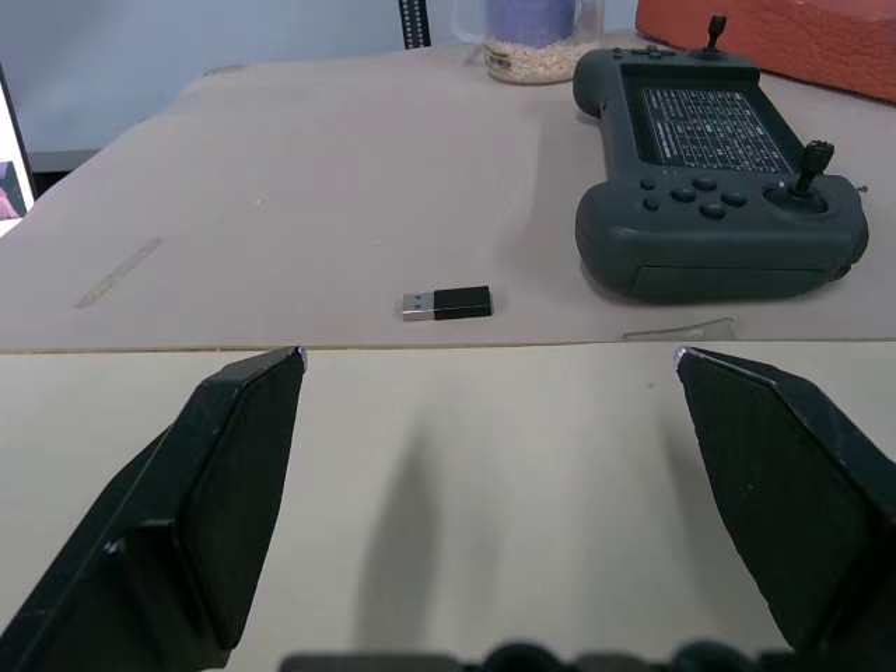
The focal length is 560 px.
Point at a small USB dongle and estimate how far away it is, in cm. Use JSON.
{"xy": [448, 301], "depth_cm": 20.7}
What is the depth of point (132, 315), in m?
0.232
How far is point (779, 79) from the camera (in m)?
0.359
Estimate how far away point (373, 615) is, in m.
0.127
